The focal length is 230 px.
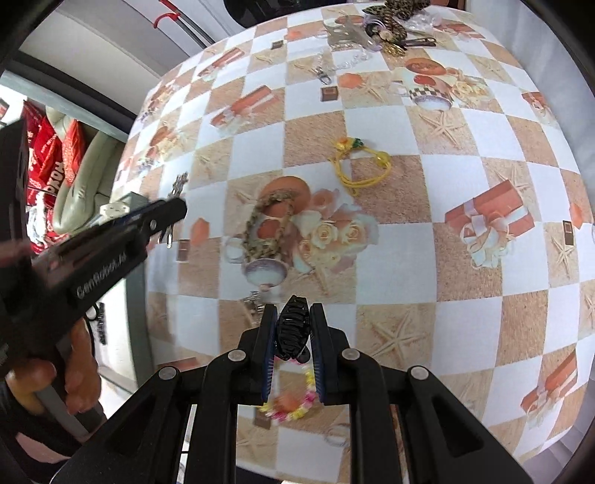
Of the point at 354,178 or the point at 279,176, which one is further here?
the point at 279,176

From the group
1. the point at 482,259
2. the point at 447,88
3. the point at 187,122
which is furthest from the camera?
the point at 187,122

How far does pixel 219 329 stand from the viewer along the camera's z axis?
21.4 cm

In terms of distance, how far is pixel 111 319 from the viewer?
0.957 feet

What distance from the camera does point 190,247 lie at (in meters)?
0.243

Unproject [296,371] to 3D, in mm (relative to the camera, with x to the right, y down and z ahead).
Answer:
(4, 102, 181)

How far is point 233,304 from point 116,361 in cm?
29.5

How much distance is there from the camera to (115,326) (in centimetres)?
28.5

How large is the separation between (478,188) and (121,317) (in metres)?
0.482

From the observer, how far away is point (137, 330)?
23.8 centimetres

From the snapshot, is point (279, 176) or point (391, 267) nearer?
point (391, 267)

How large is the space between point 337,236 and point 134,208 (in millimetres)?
278

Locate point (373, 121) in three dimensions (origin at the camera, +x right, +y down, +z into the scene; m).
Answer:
(0.080, -0.129, 0.187)

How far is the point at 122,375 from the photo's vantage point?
10.63 inches

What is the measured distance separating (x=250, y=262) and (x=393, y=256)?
0.126m

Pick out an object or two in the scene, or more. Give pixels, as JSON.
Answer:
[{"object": "yellow cord hair tie", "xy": [363, 168]}, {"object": "braided rope bracelet", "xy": [266, 227]}, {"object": "pastel bead bracelet", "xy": [294, 404]}]

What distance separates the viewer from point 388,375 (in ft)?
0.215

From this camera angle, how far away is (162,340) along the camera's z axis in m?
0.244
